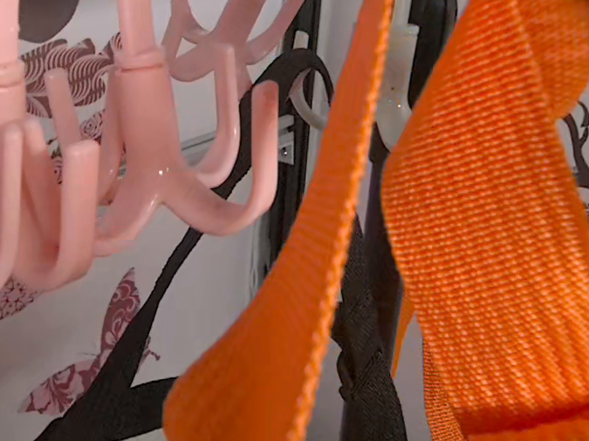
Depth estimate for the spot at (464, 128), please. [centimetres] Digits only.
11
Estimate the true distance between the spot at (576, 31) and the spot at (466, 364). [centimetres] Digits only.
6
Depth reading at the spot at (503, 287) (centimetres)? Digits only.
11
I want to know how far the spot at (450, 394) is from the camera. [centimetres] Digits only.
12
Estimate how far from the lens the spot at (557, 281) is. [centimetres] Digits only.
11
